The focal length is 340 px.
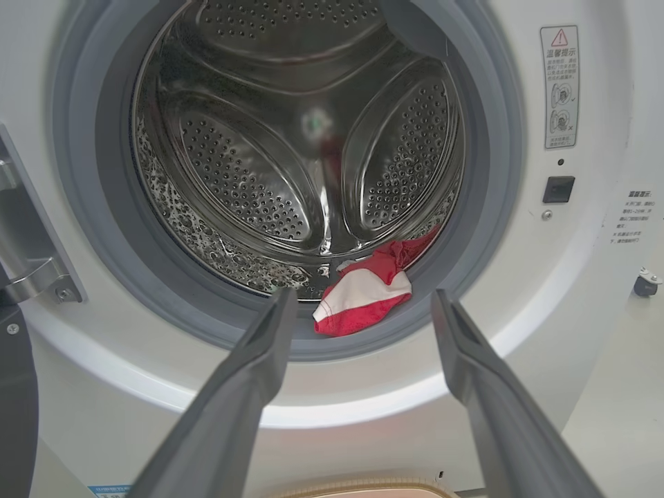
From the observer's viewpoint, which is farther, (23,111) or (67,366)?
(67,366)

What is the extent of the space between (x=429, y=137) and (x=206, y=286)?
17.13 inches

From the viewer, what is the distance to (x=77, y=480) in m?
0.407

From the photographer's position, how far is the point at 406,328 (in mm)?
322

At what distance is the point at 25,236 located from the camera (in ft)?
0.865

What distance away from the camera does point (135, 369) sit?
32.0cm

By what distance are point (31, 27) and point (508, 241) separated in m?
0.350

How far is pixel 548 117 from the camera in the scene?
22.7 cm

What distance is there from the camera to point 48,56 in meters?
0.214

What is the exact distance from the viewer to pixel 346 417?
351 mm

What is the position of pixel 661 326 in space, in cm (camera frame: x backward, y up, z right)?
(-75.9, -20.0, 85.1)

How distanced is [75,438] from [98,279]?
0.212 meters

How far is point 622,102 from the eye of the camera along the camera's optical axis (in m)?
0.208

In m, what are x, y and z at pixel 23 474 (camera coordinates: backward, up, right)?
(-0.245, -0.161, -0.222)

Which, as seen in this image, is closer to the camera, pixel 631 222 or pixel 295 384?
pixel 631 222

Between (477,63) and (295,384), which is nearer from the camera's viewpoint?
(477,63)

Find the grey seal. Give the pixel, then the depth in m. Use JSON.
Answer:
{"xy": [365, 345], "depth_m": 0.332}

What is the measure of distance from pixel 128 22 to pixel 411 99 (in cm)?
42.6
